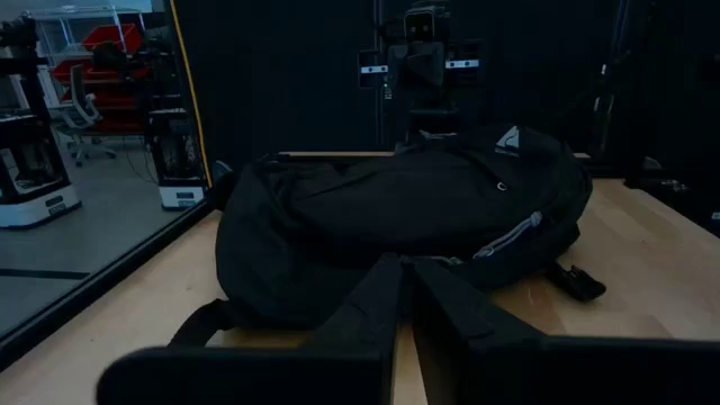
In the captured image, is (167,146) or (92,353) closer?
(92,353)

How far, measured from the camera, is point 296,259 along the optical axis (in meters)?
0.329

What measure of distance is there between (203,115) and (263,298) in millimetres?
1430

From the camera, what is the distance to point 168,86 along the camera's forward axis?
250.3 centimetres

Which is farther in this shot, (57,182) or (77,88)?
(77,88)

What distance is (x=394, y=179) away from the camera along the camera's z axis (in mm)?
364

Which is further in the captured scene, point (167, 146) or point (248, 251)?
point (167, 146)

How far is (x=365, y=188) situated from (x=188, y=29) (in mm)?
1402

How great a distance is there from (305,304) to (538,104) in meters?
1.140

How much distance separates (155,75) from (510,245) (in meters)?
2.786

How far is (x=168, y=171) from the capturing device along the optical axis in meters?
2.840

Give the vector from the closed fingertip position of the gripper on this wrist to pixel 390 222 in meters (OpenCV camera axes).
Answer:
(0.015, -0.005, 0.222)

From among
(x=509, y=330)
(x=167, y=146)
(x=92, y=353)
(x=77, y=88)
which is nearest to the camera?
(x=509, y=330)

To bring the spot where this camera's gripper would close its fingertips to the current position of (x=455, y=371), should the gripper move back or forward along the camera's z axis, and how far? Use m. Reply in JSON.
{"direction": "back", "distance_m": 0.044}

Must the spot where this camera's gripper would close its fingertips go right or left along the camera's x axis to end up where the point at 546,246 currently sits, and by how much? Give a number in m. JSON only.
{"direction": "right", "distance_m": 0.168}

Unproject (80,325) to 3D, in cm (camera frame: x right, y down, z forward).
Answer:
(-27.7, 11.7, 35.3)

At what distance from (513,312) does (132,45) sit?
14.677 ft

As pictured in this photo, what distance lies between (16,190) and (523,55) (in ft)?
11.394

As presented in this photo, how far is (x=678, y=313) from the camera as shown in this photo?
33.6 cm

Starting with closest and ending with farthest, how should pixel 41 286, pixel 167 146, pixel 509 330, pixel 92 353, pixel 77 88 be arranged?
pixel 509 330
pixel 92 353
pixel 41 286
pixel 167 146
pixel 77 88

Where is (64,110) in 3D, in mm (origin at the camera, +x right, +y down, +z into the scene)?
(-3326, -1067, 4019)

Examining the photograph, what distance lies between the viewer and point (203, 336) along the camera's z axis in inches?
12.38

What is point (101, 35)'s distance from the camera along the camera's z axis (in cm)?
378.4

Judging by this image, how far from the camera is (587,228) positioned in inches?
19.47

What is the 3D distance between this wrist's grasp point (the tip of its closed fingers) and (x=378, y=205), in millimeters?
234

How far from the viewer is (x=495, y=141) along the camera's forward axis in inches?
15.87

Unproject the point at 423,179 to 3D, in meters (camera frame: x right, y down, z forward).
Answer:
(0.061, -0.027, 0.366)
